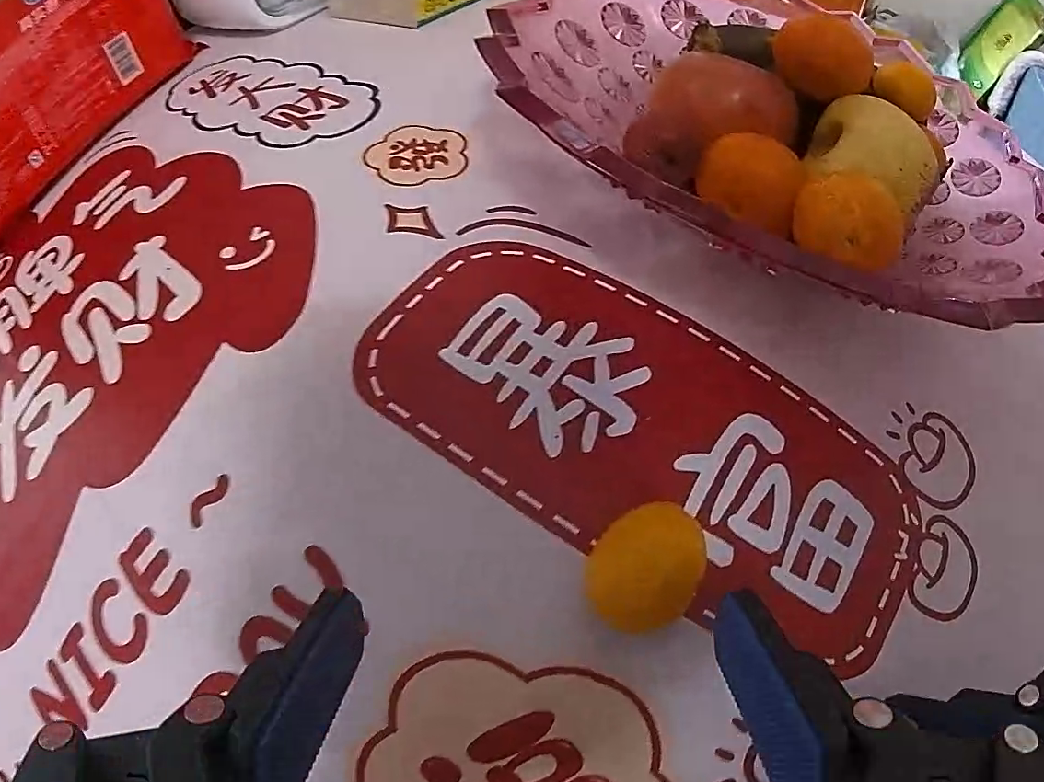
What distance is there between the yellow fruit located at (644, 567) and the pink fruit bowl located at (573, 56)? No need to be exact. They're about 9 inches apart.
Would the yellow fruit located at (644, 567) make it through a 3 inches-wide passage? Yes.
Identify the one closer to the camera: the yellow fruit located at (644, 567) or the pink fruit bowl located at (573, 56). Looks like the yellow fruit.
